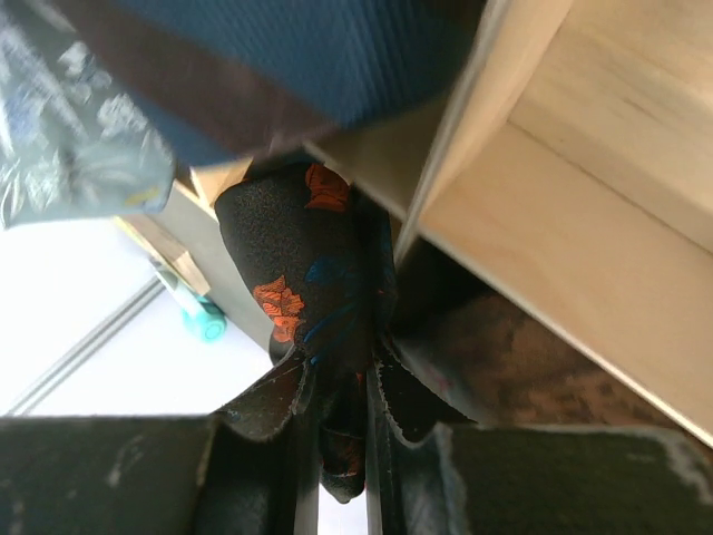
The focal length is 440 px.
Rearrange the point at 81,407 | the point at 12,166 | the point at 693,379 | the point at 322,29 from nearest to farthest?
1. the point at 322,29
2. the point at 693,379
3. the point at 12,166
4. the point at 81,407

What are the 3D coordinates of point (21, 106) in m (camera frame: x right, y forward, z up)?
(-0.115, 0.148, 0.057)

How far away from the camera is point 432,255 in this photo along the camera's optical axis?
13.6 centimetres

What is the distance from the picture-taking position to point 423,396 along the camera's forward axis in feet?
0.279

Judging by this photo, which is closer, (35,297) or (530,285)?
(530,285)

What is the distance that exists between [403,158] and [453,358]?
58mm

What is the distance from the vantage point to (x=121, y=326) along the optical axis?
968mm

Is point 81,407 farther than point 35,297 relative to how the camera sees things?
Yes

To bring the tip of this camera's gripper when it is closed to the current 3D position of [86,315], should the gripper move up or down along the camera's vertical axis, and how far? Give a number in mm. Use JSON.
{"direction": "down", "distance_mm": 73}

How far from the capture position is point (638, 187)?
11.5cm

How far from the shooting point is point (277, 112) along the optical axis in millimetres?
70

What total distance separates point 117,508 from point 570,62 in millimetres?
120

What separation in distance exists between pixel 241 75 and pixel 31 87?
124 mm

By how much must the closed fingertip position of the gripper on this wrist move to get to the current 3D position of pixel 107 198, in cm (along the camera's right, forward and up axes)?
(-10.8, 4.5, 5.2)

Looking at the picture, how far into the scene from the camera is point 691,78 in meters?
0.090

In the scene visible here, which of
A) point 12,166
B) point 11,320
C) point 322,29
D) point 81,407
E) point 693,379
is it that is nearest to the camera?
point 322,29

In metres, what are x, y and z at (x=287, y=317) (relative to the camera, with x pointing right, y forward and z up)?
(-0.018, 0.117, -0.012)

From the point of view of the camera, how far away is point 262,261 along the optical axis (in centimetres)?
12.1

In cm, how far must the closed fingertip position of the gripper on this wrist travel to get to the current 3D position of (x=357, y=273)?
3.5

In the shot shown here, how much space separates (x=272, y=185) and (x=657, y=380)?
0.108 m

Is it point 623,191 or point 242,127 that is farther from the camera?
point 623,191

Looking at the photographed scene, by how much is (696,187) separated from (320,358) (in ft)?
0.333

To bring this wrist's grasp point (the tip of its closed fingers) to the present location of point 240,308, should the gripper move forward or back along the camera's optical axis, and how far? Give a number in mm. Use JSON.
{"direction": "forward", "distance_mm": 574}

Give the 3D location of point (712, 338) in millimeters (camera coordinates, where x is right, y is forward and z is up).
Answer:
(87, 105, -16)

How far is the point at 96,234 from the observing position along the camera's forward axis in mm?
773

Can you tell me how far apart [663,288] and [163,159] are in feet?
0.620

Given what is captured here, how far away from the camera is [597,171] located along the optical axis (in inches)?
4.68
